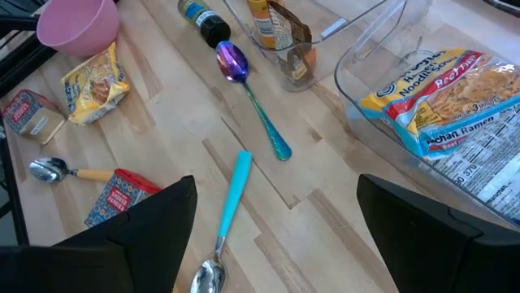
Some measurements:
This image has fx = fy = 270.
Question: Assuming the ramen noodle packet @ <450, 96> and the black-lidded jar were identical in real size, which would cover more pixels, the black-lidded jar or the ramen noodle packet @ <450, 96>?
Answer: the ramen noodle packet

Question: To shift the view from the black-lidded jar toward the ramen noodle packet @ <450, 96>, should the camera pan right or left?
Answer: right

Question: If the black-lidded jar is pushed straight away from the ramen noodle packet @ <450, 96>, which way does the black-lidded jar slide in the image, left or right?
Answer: left

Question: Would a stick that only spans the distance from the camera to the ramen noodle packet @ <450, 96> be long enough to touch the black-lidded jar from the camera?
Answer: no

